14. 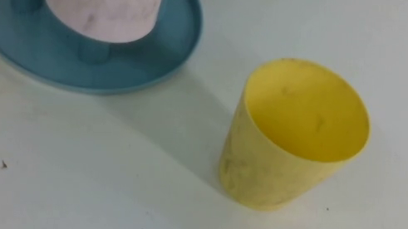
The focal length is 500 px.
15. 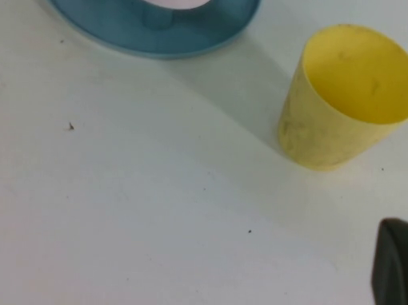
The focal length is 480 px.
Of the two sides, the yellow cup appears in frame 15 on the right.
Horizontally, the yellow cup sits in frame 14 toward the right.
